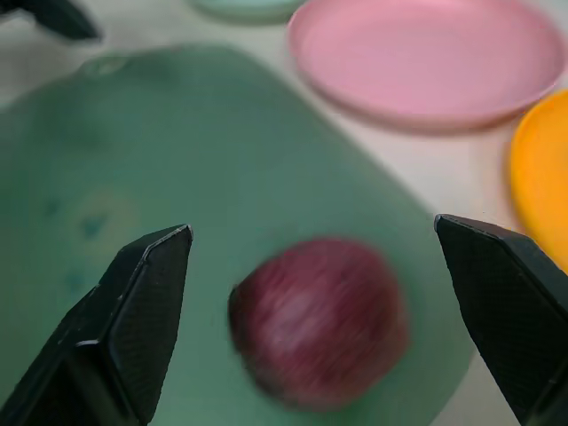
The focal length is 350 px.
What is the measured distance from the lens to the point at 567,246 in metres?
0.168

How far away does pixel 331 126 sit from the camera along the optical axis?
24.0cm

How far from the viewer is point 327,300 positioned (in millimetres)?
107

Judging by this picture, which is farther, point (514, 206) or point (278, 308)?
point (514, 206)

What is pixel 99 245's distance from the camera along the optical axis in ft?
0.617

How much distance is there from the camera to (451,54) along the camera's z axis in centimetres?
27.8

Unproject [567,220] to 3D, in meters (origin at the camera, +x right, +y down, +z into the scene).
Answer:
(0.147, 0.004, 0.177)

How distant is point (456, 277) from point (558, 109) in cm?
20.4

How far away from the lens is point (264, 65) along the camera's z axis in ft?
0.943

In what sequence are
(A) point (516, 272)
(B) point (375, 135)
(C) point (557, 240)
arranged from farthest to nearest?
(B) point (375, 135), (C) point (557, 240), (A) point (516, 272)

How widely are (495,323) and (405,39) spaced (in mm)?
287

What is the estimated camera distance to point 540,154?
203 mm

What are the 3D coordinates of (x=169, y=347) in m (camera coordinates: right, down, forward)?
(-0.025, 0.030, 0.078)

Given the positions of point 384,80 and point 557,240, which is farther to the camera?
point 384,80

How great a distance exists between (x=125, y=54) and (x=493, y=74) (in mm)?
300

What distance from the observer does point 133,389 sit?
6.2 cm

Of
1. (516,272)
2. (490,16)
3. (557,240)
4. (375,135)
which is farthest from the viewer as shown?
(490,16)

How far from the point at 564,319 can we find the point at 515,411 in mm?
24

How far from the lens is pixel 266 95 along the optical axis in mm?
262

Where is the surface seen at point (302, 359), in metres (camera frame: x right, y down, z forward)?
(0.007, 0.044, 0.104)

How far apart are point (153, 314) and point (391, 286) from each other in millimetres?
81

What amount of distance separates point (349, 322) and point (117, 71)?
28.6cm

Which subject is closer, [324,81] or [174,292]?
[174,292]
